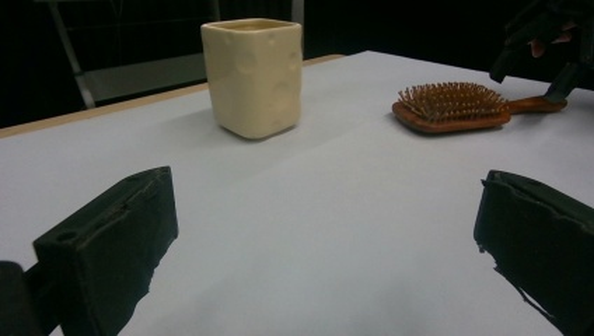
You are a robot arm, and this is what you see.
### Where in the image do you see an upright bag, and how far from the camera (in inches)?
No upright bag in view, so I can't say.

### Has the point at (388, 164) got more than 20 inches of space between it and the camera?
Nope

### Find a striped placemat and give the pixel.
The camera can't see the striped placemat from here.

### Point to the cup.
(254, 77)

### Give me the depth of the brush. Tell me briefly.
The z-distance from the camera to the brush is 13.7 inches.

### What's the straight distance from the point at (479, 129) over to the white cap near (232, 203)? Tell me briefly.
No white cap in view, so I can't say.

